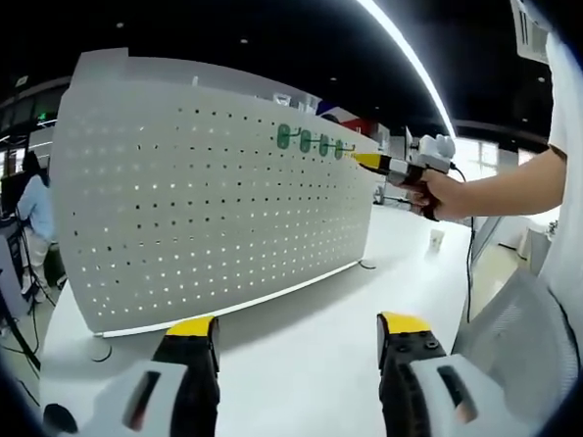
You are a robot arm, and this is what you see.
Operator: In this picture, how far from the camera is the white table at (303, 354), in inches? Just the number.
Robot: 10.4
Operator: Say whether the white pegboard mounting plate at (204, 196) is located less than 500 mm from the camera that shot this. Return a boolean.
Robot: true
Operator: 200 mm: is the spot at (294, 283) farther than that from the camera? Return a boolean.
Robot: true
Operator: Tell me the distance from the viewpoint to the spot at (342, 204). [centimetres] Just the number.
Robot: 49.2
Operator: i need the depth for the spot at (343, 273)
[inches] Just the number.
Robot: 21.3
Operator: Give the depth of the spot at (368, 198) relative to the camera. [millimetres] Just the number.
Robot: 572
